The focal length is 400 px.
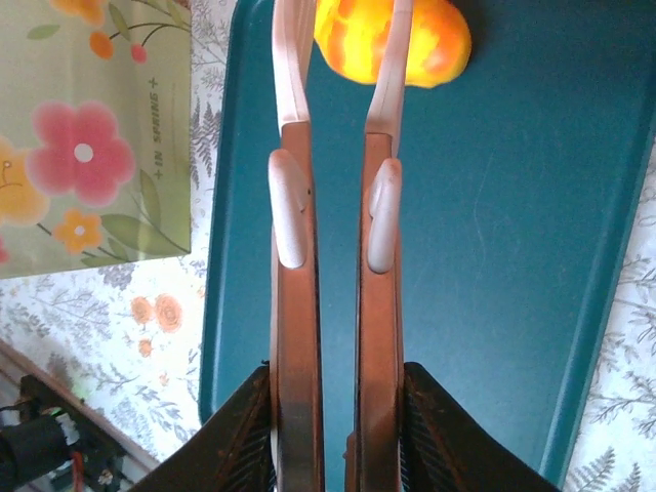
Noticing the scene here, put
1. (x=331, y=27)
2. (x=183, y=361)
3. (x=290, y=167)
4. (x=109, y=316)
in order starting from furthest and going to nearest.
(x=109, y=316), (x=183, y=361), (x=331, y=27), (x=290, y=167)

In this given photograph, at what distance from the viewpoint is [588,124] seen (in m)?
0.203

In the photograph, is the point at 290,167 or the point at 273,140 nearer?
the point at 290,167

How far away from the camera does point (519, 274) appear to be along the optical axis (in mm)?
224

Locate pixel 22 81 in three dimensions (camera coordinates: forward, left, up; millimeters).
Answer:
(231, 179, 98)

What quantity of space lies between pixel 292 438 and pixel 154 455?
41.4 cm

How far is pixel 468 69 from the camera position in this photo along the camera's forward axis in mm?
228

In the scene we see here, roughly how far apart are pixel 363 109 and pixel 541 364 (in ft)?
0.617

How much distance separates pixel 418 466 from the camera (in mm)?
75

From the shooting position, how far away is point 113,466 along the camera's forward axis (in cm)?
42.4

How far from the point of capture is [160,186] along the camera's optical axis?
32.0 centimetres

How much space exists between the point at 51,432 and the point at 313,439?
499 millimetres

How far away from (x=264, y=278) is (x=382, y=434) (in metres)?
0.243

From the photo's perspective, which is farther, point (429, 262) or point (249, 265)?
point (249, 265)

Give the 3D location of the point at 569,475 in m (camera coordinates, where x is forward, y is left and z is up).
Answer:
(0.224, -0.136, -0.128)

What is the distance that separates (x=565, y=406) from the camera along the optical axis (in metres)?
0.219

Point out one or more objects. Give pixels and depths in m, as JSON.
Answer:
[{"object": "flat teal tray", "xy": [513, 226], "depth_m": 0.224}, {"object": "bread", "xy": [436, 46], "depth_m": 0.206}, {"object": "bag", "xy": [92, 133], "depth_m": 0.268}]

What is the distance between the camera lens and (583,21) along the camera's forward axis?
200 millimetres
